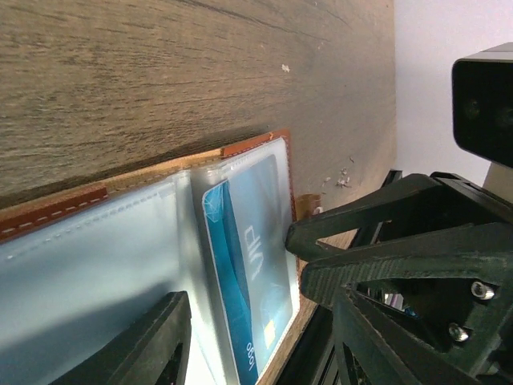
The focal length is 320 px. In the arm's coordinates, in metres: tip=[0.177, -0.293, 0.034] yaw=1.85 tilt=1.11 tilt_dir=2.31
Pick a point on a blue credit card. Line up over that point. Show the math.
Blue credit card: pixel (241, 208)
Going straight down, the gripper lands at: (217, 300)
Offset right in the image ≈ 0.012 m
Offset up in the image ≈ 0.030 m
Image right, in the arm's axes = (cos(yaw), sin(yaw)) = (cos(1.85), sin(1.85)) = (-0.276, 0.961)
Image up, in the arm's axes = (-sin(yaw), cos(yaw)) = (-0.961, -0.276)
Move = offset right * image right + offset up * image up = 0.012 * (-0.276, 0.961) + 0.030 * (-0.961, -0.276) = (-0.032, 0.003) m
Goal = tip + move = (0.177, -0.293) + (-0.032, 0.003) = (0.145, -0.290) m
Distance to move = sqrt((-0.032)^2 + 0.003^2) = 0.032 m
Lined up before moving (within 0.02 m)? 0.032 >= 0.02, so no
